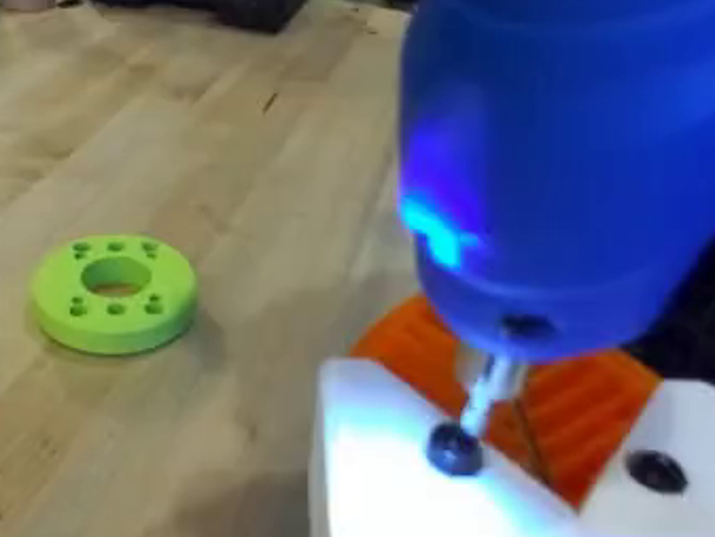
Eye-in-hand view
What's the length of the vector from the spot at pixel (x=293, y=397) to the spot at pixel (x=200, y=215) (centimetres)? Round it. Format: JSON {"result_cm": 18}
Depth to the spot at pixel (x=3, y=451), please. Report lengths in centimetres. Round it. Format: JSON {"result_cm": 33}
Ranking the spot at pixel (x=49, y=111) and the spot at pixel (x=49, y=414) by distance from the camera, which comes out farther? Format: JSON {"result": "spot at pixel (x=49, y=111)"}
